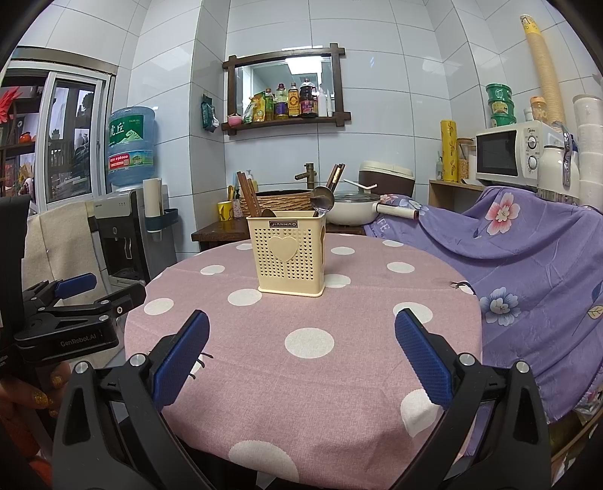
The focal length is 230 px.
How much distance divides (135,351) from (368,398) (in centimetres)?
34.3

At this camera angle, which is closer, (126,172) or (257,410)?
(257,410)

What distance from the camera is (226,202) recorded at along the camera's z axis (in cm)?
126.3

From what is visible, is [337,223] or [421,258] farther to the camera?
[337,223]

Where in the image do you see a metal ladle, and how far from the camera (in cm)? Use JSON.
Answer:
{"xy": [322, 202], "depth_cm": 40.9}

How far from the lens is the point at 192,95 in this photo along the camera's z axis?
0.905 meters

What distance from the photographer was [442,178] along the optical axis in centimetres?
115.8

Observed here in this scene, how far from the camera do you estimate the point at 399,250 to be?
0.665 m

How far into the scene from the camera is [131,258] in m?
0.877

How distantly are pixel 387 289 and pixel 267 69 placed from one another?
1479 mm

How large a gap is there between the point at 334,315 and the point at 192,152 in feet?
3.399

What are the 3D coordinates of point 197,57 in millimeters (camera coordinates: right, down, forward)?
(-562, -1002, 858)

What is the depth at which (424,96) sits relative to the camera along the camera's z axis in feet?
3.624

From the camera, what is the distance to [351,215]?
938 mm

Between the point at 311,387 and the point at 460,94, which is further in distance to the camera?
the point at 460,94

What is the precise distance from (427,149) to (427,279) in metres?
1.122

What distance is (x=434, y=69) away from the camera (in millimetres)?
1024

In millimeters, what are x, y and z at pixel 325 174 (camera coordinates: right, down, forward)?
(147, -407, 1338)
